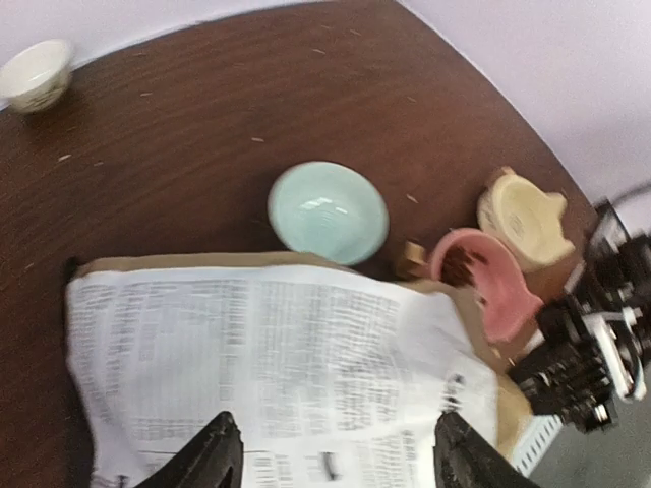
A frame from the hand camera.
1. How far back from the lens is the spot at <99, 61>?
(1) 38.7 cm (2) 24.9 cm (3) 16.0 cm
(1) 38.7 cm
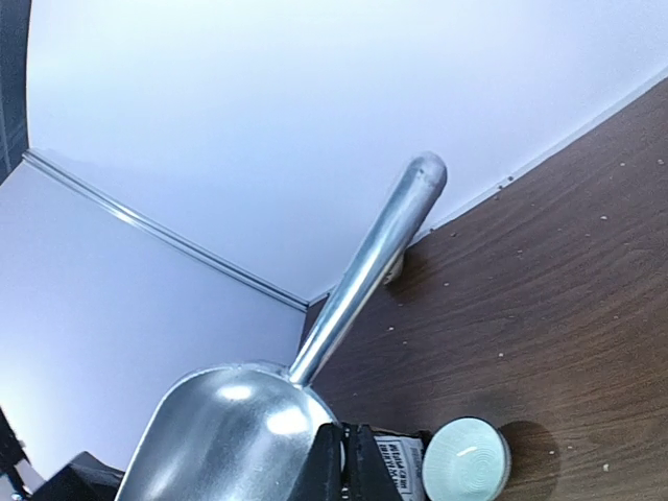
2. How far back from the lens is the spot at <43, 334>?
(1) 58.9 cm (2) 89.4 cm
(1) 58.9 cm
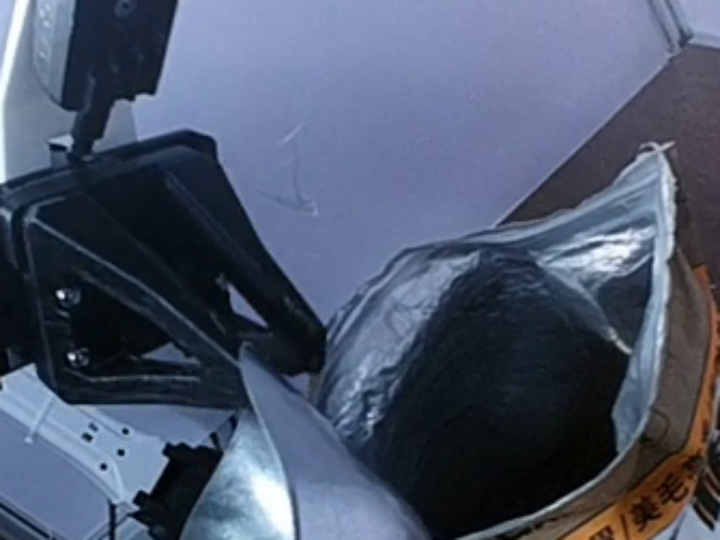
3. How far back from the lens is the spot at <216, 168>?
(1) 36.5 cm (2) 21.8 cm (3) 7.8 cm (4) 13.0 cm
(2) 21.8 cm
